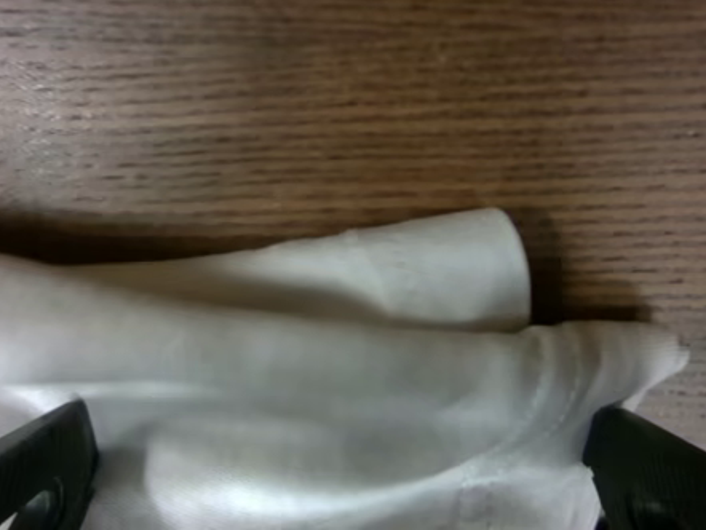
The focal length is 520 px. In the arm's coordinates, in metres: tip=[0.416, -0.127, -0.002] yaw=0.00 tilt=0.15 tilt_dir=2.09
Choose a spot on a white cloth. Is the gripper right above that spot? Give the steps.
White cloth: at (285, 420)
Spot straight below the gripper: (351, 431)
Offset right in the image ≈ -0.012 m
Offset up in the image ≈ 0.002 m
Image right, in the arm's axes = (cos(yaw), sin(yaw)) = (cos(0.00), sin(0.00)) = (1.000, 0.000)
Image up, in the arm's axes = (-sin(yaw), cos(yaw)) = (0.000, 1.000)
Move = offset right × image right + offset up × image up = -0.012 × (1.000, 0.000) + 0.002 × (0.000, 1.000) = (-0.012, 0.002) m
Goal = tip + move = (0.416, -0.127) + (-0.012, 0.002) = (0.404, -0.125) m
Distance to move = √((-0.012)² + 0.002²) = 0.012 m
Lined up (within 0.02 m)? 0.012 < 0.02, so yes
